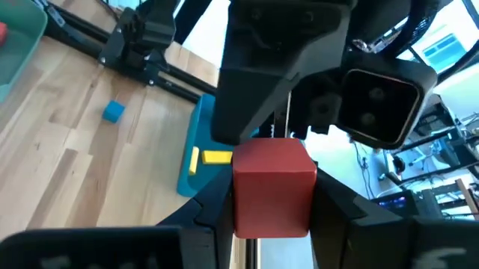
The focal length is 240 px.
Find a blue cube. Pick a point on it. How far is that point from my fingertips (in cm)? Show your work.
Where the fingertips would meet: at (267, 176), depth ≈ 10.9 cm
Blue cube: at (115, 108), depth ≈ 48.7 cm
Ahead = object depth − fingertip depth = 48.7 − 10.9 = 37.8 cm
Right of the fingertips ≈ -27.0 cm
Down from the fingertips ≈ -7.1 cm
Distance = √(ahead² + right² + down²) = √(37.8² + (-27.0)² + (-7.1)²) = 47.0 cm
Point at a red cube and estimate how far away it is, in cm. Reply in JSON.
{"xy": [273, 164], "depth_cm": 8.4}
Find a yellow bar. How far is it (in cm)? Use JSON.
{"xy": [215, 157], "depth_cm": 61.3}
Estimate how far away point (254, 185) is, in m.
0.083
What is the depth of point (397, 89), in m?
0.147
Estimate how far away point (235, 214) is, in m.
0.089
